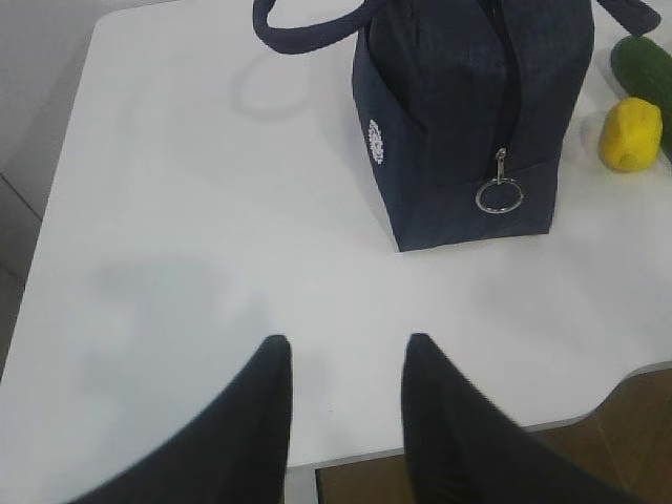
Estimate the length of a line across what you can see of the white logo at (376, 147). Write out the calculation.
True span ~ 3.7 cm
Edge pixels: (373, 119), (378, 164)
Span in pixels = sqrt((378 - 373)**2 + (164 - 119)**2) = 45 px
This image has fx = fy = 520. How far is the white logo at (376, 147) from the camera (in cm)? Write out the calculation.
Distance = focal length * true span / span in pixels = 520 * 3.7 / 45 = 42.8 cm
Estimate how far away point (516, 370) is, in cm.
35.9
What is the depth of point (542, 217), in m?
0.409
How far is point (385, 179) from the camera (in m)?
0.417
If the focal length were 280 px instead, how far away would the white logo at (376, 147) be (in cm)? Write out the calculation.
Distance = focal length * true span / span in pixels = 280 * 3.7 / 45 = 23.0 cm
